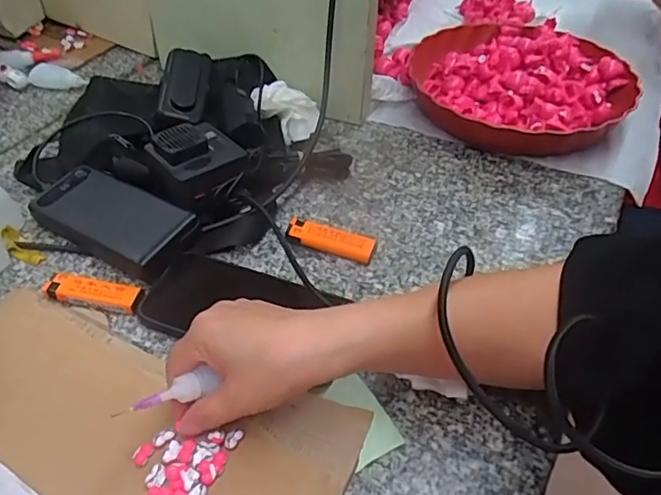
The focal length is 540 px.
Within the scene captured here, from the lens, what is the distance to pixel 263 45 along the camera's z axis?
629 mm

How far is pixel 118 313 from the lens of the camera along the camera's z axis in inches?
16.91

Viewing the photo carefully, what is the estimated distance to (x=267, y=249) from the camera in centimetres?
48.7

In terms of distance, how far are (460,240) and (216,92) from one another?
0.30 metres

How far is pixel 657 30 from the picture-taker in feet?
2.68

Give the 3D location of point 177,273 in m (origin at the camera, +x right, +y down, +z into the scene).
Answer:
(-0.130, 0.022, 0.454)

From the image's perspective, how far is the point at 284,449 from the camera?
1.164 feet

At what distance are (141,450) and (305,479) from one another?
106mm

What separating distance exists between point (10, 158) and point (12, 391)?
0.31 m

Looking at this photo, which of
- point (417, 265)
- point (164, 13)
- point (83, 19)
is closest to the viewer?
point (417, 265)

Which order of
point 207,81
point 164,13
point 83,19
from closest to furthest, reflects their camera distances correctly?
point 207,81
point 164,13
point 83,19

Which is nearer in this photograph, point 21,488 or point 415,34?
point 21,488

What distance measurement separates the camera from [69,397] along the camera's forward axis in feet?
1.22

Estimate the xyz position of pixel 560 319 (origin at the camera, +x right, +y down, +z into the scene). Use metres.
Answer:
(0.136, 0.043, 0.333)

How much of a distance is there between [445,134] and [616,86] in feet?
0.69

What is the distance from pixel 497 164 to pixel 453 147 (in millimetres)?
52

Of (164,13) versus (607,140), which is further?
(164,13)

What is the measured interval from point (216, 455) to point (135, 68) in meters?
0.57

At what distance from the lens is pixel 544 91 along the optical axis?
2.034ft

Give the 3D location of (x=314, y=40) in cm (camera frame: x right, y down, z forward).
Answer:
(-1.8, -22.6, 59.5)

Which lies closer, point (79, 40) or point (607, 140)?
point (607, 140)

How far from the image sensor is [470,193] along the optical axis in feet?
1.81

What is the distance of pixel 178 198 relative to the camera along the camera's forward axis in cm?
48.9
